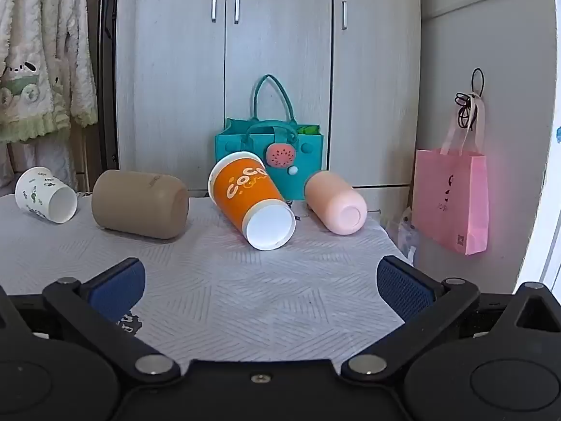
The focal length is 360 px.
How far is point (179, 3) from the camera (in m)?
1.027
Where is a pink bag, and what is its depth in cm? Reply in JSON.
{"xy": [449, 180], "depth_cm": 92.2}
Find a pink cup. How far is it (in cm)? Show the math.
Location: (340, 207)
Endpoints: (319, 218), (351, 187)
Size in the image = sqrt((351 - 319)^2 + (218 - 187)^2) = 45 px
Real size: about 5.7 cm
Depth = focal length * real size / size in the image = 360 * 5.7 / 45 = 45.6 cm
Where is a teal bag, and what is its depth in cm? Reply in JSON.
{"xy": [288, 148], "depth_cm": 96.7}
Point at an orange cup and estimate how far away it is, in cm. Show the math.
Location: (240, 187)
Endpoints: (229, 219), (275, 185)
Size in the image = sqrt((275 - 229)^2 + (219 - 185)^2) = 57 px
Real size: about 6.9 cm
Depth = focal length * real size / size in the image = 360 * 6.9 / 57 = 43.6 cm
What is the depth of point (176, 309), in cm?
29.0
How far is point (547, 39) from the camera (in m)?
0.564
